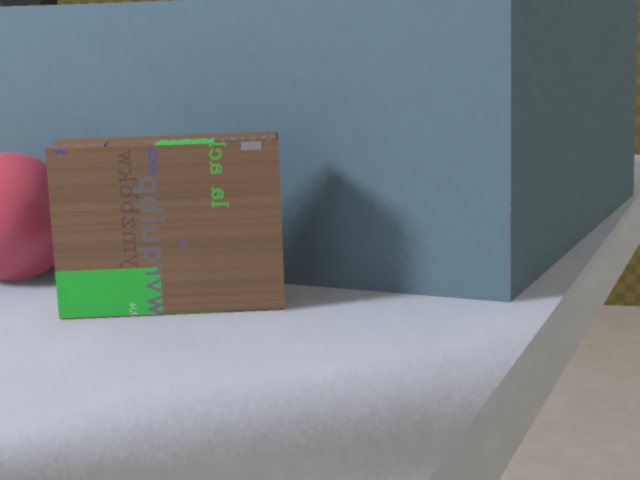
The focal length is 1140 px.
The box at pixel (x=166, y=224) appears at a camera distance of four hundred thirty-seven millimetres.
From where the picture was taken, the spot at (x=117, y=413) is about three hundred thirty-nine millimetres away.
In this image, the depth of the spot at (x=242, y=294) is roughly four hundred forty-four millimetres.
